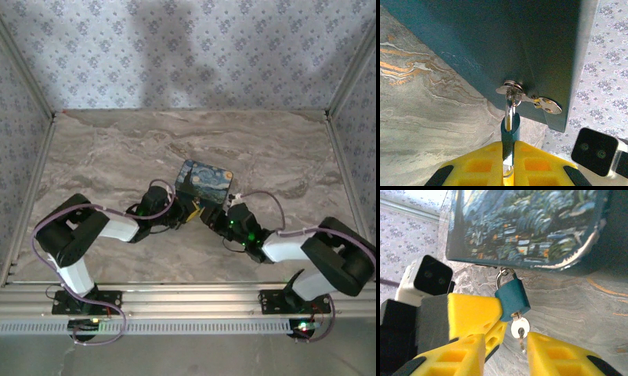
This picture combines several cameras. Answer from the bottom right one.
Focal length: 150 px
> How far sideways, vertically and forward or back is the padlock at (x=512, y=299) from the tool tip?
0.5 cm to the right, 1.6 cm up and 2.2 cm forward to get there.
